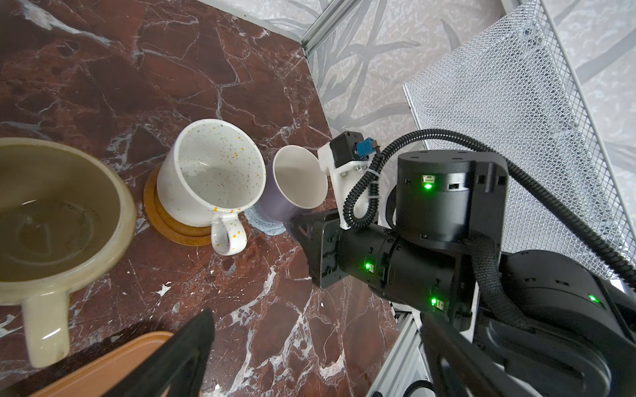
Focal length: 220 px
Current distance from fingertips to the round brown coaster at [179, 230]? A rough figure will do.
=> 23 centimetres
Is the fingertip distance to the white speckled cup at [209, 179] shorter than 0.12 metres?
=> Nope
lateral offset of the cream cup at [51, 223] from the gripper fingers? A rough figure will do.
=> Left: 23 centimetres
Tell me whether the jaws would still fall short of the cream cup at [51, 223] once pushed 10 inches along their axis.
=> Nope
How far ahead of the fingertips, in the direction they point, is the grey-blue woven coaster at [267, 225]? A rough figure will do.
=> 23 centimetres
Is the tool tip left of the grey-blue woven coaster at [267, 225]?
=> Nope
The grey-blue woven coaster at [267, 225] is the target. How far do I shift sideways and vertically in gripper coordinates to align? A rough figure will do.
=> Left: 7 centimetres / down: 10 centimetres
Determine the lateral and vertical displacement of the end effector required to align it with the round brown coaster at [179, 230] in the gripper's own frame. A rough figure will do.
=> Left: 16 centimetres / down: 6 centimetres
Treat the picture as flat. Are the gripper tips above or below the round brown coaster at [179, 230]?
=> Below
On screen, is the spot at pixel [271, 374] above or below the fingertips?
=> Below
